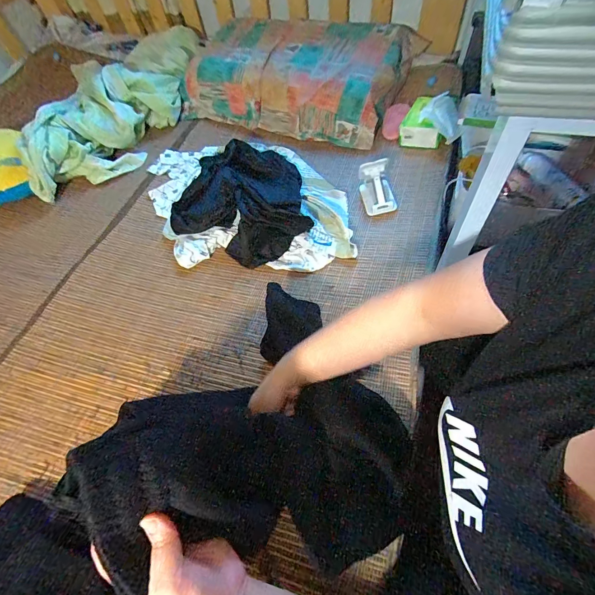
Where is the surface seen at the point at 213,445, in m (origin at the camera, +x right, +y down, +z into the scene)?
(-0.121, 0.214, 0.470)

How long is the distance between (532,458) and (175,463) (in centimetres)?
40.8

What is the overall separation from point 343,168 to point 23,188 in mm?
842

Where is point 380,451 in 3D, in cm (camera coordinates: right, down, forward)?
(12.4, 22.9, 48.5)

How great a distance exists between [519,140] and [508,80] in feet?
0.277

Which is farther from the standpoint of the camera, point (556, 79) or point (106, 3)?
point (106, 3)

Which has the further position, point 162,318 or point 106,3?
point 106,3

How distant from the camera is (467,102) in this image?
77.4cm

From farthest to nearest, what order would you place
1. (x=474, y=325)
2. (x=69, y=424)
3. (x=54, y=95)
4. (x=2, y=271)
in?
1. (x=54, y=95)
2. (x=2, y=271)
3. (x=69, y=424)
4. (x=474, y=325)

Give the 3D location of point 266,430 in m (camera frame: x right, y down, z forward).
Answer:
(-0.047, 0.203, 0.495)

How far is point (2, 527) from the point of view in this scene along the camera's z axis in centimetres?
43.8

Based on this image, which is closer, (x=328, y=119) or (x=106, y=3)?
(x=328, y=119)

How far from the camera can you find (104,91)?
886 millimetres

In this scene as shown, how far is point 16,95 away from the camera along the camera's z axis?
1.086 meters

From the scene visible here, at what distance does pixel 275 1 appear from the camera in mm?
954

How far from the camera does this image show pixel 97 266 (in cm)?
72.8

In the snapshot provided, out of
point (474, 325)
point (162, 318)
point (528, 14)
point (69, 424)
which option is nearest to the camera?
point (528, 14)

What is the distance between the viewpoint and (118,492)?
392 mm

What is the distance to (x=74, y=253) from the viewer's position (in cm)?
76.3

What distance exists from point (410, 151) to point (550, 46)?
0.614 metres

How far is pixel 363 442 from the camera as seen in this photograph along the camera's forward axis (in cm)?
49.2

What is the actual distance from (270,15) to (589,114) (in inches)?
42.19

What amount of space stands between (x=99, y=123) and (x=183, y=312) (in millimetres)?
616
